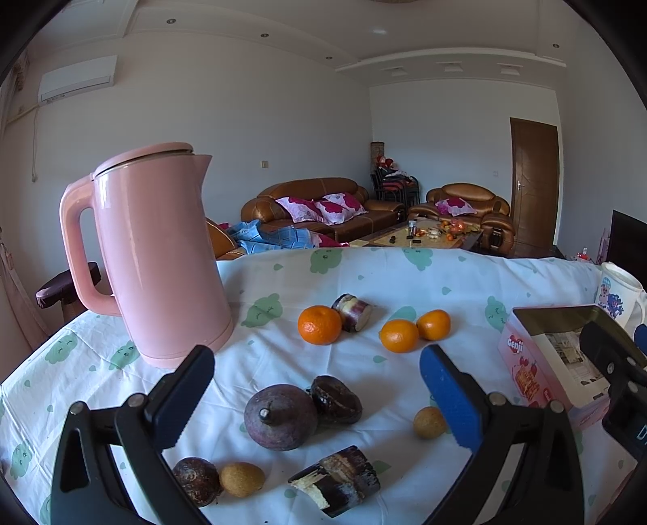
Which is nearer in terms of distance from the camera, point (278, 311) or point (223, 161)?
point (278, 311)

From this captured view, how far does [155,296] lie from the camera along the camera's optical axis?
206mm

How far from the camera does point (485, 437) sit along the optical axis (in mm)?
45

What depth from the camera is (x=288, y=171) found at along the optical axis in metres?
2.92

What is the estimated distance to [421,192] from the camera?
12.829ft

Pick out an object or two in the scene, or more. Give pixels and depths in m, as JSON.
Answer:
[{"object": "dark purple round fruit", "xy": [280, 416], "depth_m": 0.134}, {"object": "tall pink plastic kettle", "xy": [161, 258], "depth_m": 0.201}]

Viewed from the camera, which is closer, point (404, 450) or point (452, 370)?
point (452, 370)

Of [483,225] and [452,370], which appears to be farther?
[483,225]

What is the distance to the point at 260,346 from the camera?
0.26 meters

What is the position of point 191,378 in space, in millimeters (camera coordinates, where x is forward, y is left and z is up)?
(79, 47, -39)

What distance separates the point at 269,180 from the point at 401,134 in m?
2.72

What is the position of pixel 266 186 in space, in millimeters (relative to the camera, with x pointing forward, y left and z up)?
(2736, 583, 1053)

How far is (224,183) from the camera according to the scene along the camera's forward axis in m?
2.34

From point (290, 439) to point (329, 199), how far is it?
116.30 inches

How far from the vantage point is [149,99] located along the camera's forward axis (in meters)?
1.43

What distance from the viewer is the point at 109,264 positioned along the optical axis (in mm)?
191

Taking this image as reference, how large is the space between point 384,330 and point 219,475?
19.9 cm

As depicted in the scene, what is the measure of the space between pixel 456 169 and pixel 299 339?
431.6cm
